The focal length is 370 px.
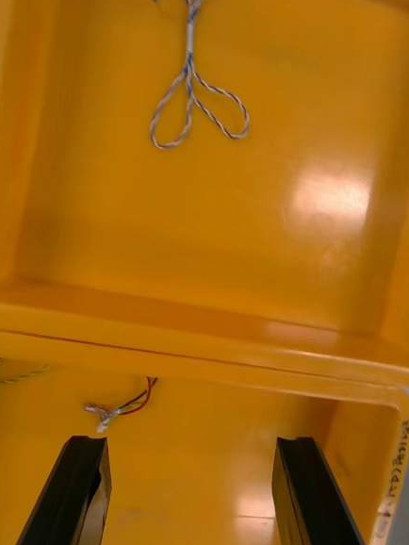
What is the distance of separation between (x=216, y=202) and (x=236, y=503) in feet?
0.838

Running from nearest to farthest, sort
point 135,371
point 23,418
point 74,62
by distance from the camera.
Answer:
1. point 135,371
2. point 74,62
3. point 23,418

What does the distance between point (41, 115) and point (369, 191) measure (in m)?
0.261

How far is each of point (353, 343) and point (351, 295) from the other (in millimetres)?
43

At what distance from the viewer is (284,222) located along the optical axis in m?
0.299

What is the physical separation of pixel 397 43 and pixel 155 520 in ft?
1.436

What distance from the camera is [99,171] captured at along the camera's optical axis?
26.8cm

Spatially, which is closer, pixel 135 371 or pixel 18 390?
pixel 135 371

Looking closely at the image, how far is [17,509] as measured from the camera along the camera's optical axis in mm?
286

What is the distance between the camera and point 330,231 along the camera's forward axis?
1.010 ft

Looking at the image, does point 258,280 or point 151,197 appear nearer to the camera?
point 151,197

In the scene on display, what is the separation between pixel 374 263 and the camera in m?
0.319

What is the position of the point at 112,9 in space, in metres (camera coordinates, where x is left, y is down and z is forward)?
(0.065, -0.187, 0.257)

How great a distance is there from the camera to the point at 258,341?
24.2 centimetres

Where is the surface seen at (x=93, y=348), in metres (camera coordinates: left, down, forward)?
(0.065, 0.045, 0.217)

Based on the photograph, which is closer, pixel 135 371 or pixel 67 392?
pixel 135 371

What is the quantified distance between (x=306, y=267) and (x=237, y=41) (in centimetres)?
18.2

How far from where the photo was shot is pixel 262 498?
0.325m

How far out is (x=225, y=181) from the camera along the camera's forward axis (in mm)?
286

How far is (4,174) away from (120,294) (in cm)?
11.3

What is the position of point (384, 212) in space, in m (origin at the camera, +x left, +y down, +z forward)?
(-0.151, -0.050, 0.315)

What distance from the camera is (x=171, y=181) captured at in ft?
0.914

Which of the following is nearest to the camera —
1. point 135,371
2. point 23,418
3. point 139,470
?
point 135,371
